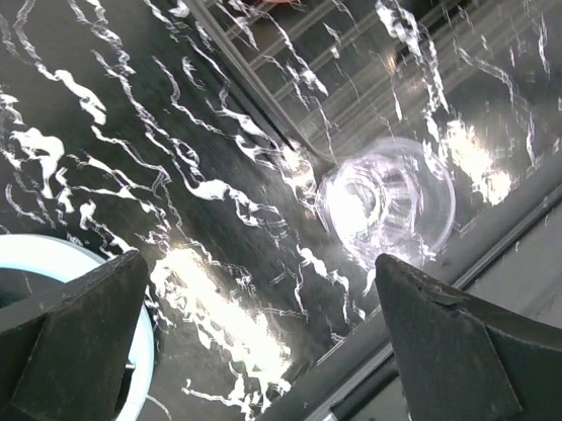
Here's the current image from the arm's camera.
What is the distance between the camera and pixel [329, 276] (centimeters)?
34.5 cm
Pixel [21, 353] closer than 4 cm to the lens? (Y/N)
N
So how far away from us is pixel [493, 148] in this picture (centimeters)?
36.0 cm
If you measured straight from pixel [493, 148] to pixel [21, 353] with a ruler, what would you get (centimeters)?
38.5 cm
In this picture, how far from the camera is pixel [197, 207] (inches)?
12.9 in
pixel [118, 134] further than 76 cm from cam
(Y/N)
N
